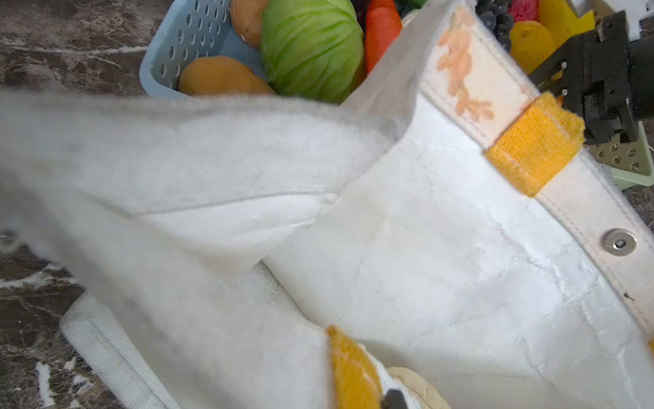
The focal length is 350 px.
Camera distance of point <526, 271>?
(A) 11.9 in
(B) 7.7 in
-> (B) 7.7 in
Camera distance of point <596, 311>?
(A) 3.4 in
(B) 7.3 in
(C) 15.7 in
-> (B) 7.3 in
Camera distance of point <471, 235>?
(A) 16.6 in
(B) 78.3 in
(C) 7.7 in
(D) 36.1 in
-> (C) 7.7 in
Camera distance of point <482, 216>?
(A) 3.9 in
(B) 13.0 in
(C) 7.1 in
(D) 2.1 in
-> (C) 7.1 in
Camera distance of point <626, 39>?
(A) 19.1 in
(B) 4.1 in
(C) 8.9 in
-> (C) 8.9 in
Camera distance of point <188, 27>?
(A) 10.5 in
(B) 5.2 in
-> (A) 10.5 in
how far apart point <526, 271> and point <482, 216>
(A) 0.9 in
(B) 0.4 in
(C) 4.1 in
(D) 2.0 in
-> (D) 2.0 in
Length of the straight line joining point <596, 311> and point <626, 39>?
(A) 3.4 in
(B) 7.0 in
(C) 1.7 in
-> (B) 7.0 in
